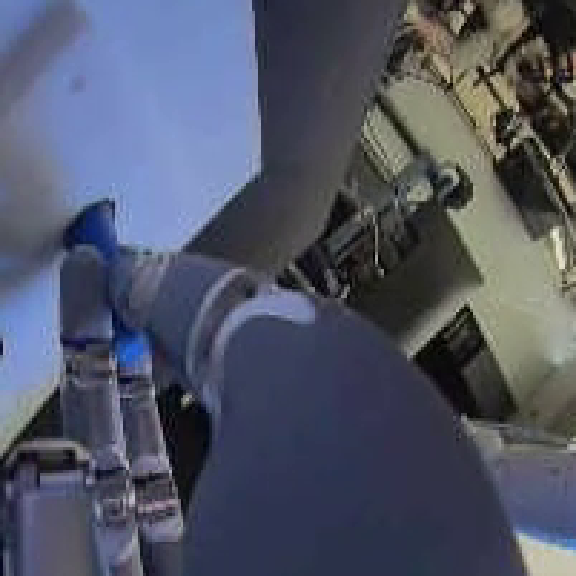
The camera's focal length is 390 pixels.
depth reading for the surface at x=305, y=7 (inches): 6.0
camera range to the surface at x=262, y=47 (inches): 5.9
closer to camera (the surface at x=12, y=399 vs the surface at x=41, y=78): surface at x=41, y=78
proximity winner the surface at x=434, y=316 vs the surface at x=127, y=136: surface at x=127, y=136
